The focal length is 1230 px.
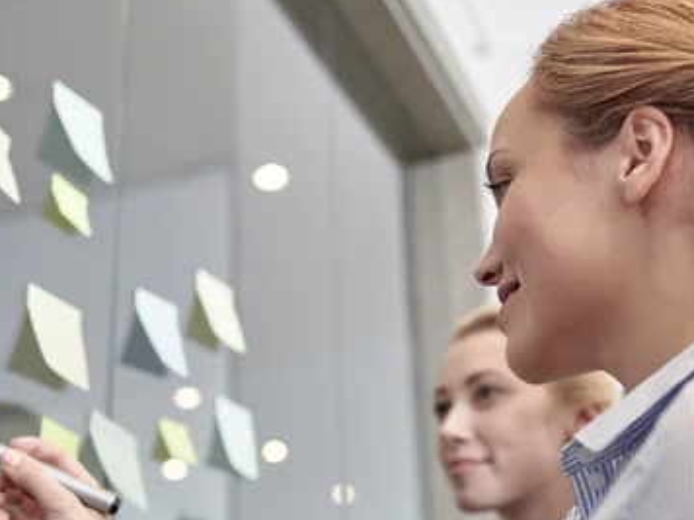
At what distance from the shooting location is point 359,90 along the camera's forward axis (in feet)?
7.45

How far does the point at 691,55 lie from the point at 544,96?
0.35 ft

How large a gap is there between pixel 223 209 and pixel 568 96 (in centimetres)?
84

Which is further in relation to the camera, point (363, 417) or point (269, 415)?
point (363, 417)

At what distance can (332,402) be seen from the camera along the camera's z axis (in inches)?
74.4

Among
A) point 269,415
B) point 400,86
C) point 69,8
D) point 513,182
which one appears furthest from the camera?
point 400,86

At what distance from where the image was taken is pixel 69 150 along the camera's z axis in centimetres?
133

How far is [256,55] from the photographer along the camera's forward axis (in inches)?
73.3

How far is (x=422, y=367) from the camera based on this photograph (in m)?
2.31

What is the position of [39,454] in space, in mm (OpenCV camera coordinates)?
(-259, 165, 1040)

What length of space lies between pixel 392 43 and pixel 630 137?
1.46 metres

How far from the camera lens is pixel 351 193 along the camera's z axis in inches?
85.5

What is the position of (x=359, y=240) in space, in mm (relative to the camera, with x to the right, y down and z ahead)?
(22, -34, 2167)

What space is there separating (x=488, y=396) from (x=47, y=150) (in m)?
0.80

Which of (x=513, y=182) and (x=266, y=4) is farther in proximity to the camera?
(x=266, y=4)

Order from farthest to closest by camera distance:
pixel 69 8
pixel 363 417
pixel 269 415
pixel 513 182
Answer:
pixel 363 417 → pixel 269 415 → pixel 69 8 → pixel 513 182

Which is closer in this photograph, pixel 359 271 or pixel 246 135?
pixel 246 135

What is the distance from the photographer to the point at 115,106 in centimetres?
145

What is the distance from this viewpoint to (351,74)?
224 cm

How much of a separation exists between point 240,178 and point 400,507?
27.0 inches

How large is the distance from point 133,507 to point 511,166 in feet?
2.07

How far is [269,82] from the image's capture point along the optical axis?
1.88 meters

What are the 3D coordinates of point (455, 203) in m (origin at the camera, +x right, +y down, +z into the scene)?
(0.22, -0.12, 2.52)
